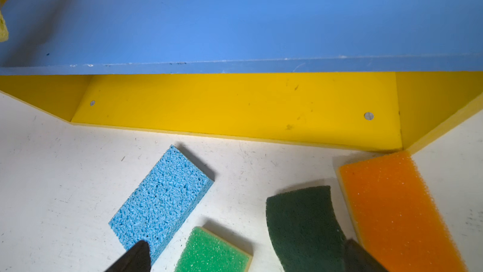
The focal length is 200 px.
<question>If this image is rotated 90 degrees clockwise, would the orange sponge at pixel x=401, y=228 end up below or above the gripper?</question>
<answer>below</answer>
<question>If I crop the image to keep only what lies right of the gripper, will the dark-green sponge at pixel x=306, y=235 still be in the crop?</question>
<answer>yes</answer>
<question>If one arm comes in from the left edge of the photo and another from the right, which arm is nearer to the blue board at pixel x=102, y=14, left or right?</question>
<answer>left</answer>
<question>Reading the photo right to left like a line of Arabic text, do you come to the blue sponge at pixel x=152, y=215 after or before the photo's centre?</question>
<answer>after</answer>
